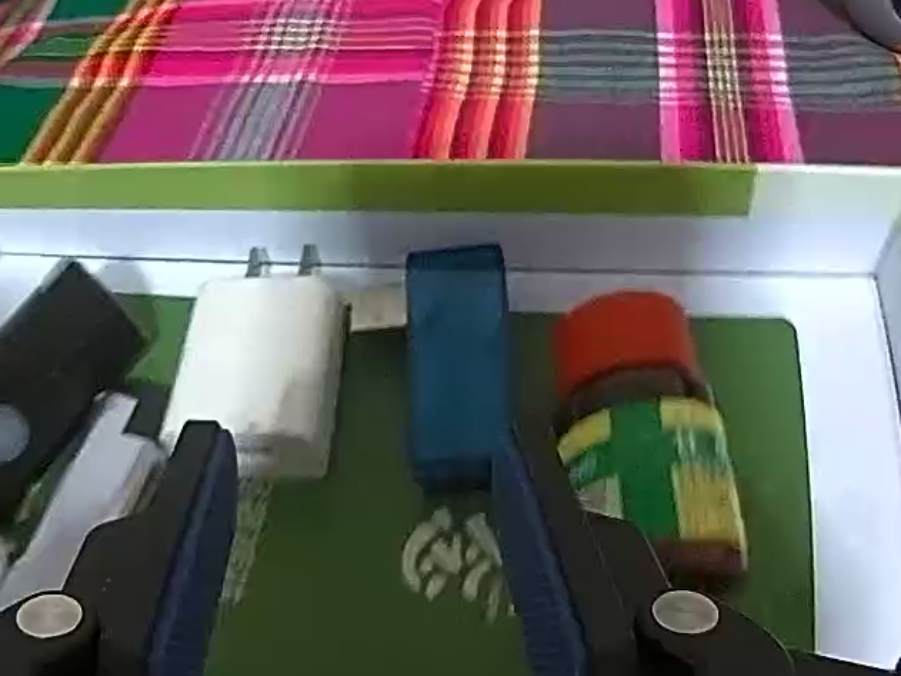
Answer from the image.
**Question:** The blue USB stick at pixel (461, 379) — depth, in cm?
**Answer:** Close to 17.0 cm.

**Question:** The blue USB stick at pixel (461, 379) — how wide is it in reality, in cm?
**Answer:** I'd say 2.0 cm.

